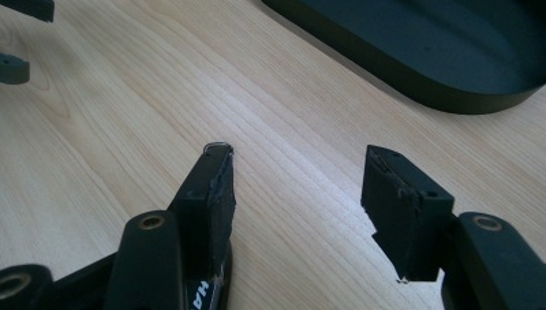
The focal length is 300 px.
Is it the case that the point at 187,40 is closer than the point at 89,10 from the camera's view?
Yes

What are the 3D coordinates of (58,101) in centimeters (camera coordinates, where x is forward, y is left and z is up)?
(25.5, 18.6, 4.6)

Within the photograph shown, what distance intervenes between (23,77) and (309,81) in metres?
0.21

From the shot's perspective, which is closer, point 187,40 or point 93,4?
point 187,40

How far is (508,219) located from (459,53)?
13.6cm

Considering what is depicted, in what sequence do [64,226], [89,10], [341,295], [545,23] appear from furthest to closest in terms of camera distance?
[89,10] > [545,23] > [64,226] > [341,295]

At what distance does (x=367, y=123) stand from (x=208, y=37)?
162mm

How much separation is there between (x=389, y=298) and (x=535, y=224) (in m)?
0.11

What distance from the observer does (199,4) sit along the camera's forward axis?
11.22 inches

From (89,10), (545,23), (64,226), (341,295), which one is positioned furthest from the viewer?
(89,10)

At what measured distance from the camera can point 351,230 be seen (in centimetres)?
20.2

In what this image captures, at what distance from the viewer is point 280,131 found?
0.758 feet

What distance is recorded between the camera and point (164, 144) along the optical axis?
234mm

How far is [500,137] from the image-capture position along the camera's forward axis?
0.22 meters

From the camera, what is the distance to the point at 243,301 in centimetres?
19.0

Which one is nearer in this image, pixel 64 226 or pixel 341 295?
pixel 341 295

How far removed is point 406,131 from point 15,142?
1.028 ft

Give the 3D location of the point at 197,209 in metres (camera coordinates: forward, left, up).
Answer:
(0.070, 0.018, -0.013)

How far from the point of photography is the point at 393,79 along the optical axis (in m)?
0.23

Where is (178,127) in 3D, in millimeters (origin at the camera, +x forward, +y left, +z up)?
(238, 76, 22)

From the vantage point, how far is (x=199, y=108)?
0.24 meters

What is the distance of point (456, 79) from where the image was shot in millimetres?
236

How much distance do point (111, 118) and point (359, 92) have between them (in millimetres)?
206
